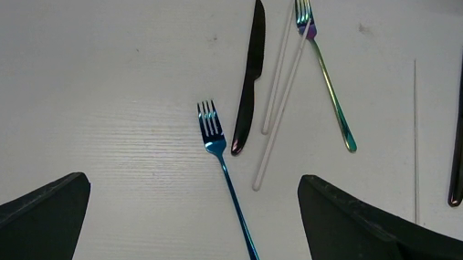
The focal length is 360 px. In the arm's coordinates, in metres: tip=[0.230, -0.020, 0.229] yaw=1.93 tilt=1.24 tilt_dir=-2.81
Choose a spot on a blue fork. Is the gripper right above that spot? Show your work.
Blue fork: pixel (213, 135)
Going straight down, the gripper lands at: (188, 235)
Error right in the image ≈ 0.025 m
Error up in the image ≈ 0.105 m
Image right, in the arm's axes = (cos(yaw), sin(yaw)) = (cos(1.93), sin(1.93)) = (-0.352, 0.936)
Image up, in the arm's axes = (-sin(yaw), cos(yaw)) = (-0.936, -0.352)
Move = error right × image right + error up × image up = 0.025 × (-0.352, 0.936) + 0.105 × (-0.936, -0.352) = (-0.107, -0.014) m
New position = tip + move = (0.230, -0.020) + (-0.107, -0.014) = (0.123, -0.034) m
Distance to move = √((-0.107)² + (-0.014)²) = 0.108 m
Lined up (within 0.02 m)? 0.108 ≥ 0.02, so no
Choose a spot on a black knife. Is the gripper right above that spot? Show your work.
Black knife: pixel (256, 53)
Going straight down, the gripper lands at: (188, 235)
Error right in the image ≈ 0.076 m
Error up in the image ≈ 0.212 m
Image right, in the arm's axes = (cos(yaw), sin(yaw)) = (cos(1.93), sin(1.93)) = (-0.352, 0.936)
Image up, in the arm's axes = (-sin(yaw), cos(yaw)) = (-0.936, -0.352)
Move = error right × image right + error up × image up = 0.076 × (-0.352, 0.936) + 0.212 × (-0.936, -0.352) = (-0.225, -0.003) m
New position = tip + move = (0.230, -0.020) + (-0.225, -0.003) = (0.005, -0.023) m
Distance to move = √((-0.225)² + (-0.003)²) = 0.225 m
Lined up (within 0.02 m)? 0.225 ≥ 0.02, so no
